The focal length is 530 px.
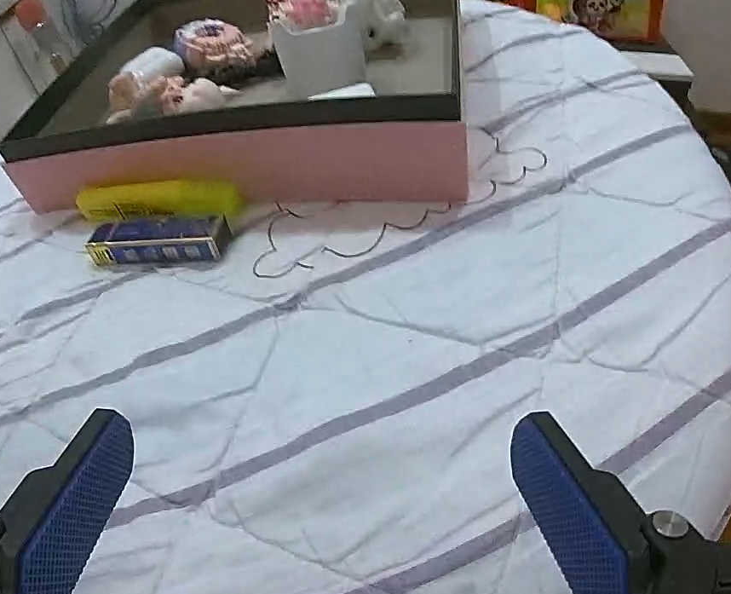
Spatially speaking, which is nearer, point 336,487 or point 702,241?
point 336,487

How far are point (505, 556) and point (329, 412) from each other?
3.26 inches

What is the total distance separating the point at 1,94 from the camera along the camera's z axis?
3.028ft

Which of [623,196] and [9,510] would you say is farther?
[623,196]

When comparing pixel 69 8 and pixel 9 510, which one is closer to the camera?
pixel 9 510

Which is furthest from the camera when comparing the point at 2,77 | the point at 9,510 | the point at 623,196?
the point at 2,77

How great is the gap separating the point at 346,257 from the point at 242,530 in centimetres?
12.8

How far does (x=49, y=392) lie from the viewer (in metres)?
0.214

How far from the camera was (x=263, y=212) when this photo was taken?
26.8 centimetres

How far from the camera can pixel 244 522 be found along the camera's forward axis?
16.9cm

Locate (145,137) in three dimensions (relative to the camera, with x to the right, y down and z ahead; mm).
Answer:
(-113, -83, 247)

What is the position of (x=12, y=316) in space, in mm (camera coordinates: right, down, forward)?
(-197, 13, 247)

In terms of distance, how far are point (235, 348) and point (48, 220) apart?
184 mm

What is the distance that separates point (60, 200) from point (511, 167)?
273 millimetres

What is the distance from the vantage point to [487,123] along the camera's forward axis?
0.937 ft

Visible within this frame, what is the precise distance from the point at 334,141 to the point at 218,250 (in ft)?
0.255

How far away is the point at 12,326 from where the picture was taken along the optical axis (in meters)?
0.242

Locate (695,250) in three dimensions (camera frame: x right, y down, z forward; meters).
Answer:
(0.156, -0.020, 0.211)

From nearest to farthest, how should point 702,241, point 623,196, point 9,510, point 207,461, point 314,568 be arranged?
point 9,510 < point 314,568 < point 207,461 < point 702,241 < point 623,196

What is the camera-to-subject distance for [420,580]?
0.493 ft

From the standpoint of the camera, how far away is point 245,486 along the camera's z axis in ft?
0.581

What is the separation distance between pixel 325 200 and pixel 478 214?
78 millimetres

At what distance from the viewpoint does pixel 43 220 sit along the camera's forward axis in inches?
11.66
